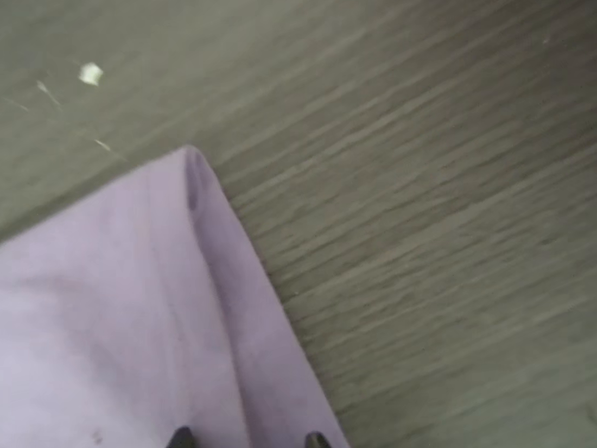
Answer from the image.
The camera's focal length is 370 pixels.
From the lens, pixel (347, 415) is about 10.0cm away.
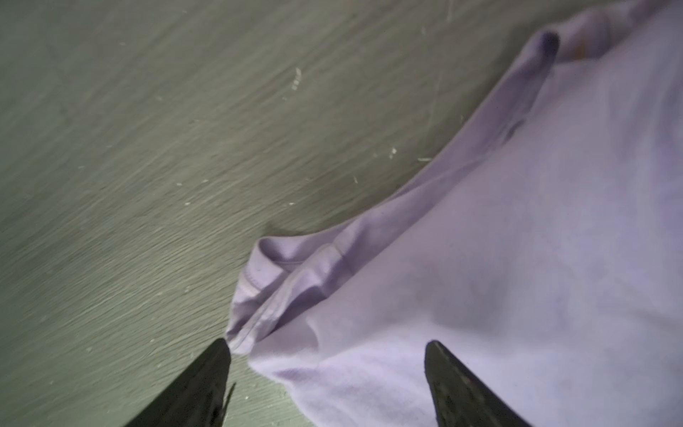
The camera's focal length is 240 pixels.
From the lens, pixel (282, 267) is about 15.3cm away.
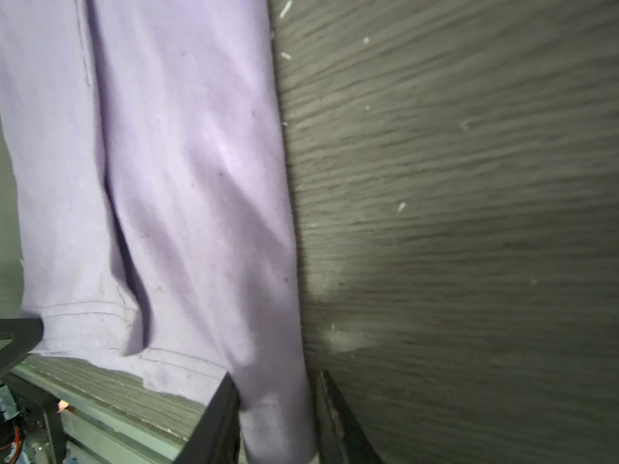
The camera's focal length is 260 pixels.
From the lens, pixel (207, 261) is about 8.7cm away.
